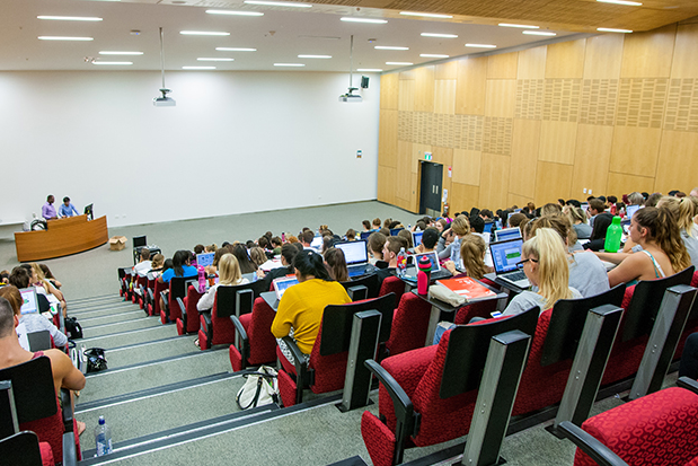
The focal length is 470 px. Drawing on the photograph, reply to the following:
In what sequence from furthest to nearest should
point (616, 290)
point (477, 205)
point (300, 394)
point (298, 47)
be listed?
point (477, 205)
point (298, 47)
point (300, 394)
point (616, 290)

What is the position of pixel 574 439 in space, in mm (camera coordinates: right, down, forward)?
(767, 707, 1734)

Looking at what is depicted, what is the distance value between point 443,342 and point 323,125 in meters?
16.8

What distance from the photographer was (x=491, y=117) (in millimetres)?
14332

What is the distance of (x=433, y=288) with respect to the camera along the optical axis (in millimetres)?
3266

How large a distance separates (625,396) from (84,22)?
28.3 ft

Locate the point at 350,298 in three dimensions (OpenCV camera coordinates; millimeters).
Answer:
(-3, 509, 3739)

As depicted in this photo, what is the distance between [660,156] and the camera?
10420mm

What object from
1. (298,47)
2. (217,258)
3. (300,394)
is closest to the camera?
(300,394)

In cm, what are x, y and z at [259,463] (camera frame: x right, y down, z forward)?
(-55, 139, 287)

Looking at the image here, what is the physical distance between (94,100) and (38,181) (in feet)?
10.1

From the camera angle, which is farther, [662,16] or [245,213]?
[245,213]

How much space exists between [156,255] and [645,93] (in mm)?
10609

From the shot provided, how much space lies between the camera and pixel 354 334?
10.1 ft

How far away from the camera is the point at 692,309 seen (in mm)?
3521

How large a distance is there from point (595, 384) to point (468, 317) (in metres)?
0.77

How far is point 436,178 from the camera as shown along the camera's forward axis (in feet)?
55.2

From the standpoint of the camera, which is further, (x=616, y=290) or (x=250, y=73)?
(x=250, y=73)

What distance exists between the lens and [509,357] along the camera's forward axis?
7.80ft

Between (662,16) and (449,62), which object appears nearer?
(662,16)

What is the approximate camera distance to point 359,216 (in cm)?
1793

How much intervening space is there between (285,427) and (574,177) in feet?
36.7

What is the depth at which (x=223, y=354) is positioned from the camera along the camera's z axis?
17.0ft
